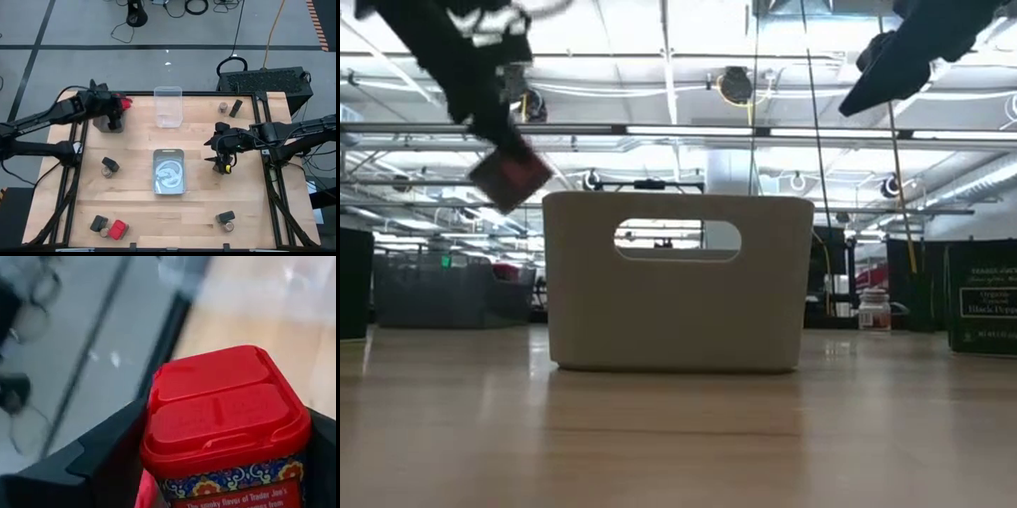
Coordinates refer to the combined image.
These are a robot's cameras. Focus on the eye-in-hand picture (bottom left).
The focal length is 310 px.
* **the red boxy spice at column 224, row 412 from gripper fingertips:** 2.5 centimetres
